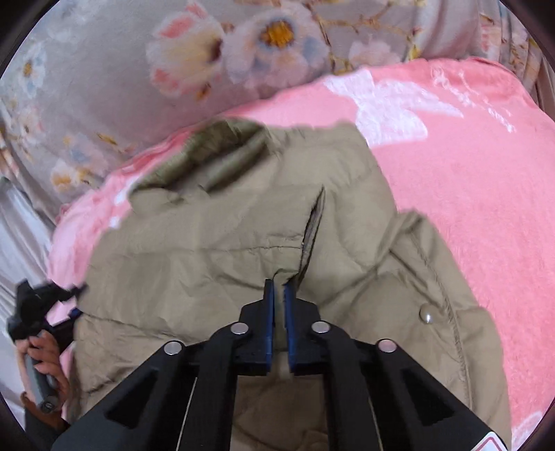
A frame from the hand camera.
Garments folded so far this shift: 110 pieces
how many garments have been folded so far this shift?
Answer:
110 pieces
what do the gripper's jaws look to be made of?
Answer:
They look like black plastic.
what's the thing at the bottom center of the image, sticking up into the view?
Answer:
black gripper fingers
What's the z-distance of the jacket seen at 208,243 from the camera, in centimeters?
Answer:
18.4
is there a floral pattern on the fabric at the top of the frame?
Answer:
Yes, it has printed flowers on it.
